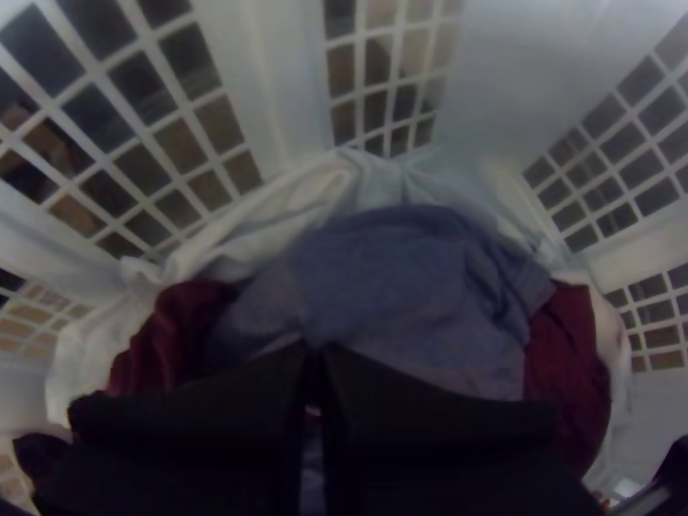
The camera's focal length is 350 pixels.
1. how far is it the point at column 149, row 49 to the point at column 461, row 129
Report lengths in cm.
Around 21.5 centimetres.
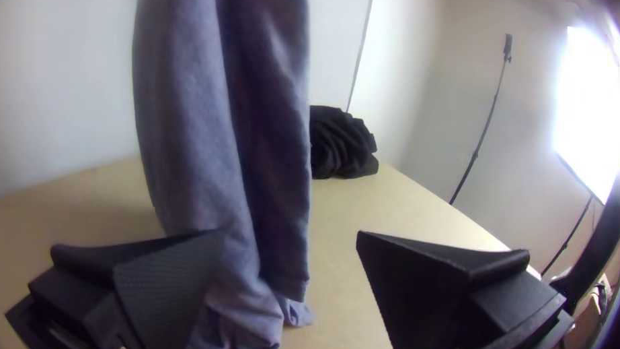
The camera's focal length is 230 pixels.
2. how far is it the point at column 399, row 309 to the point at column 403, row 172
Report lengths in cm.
Around 180.8 centimetres.
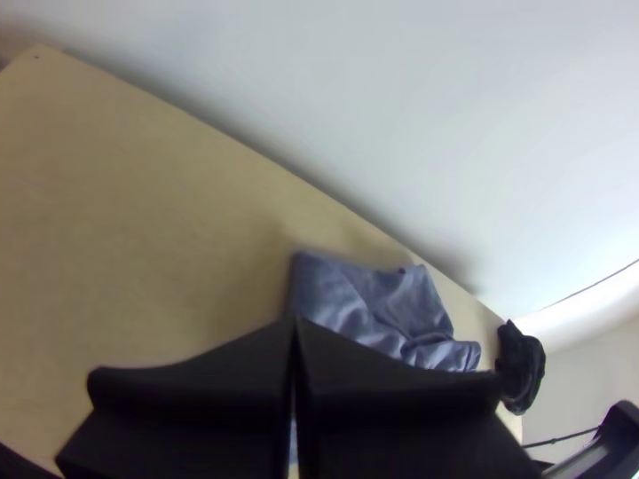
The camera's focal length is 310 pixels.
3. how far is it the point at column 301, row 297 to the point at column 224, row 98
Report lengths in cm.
Around 32.0 centimetres.
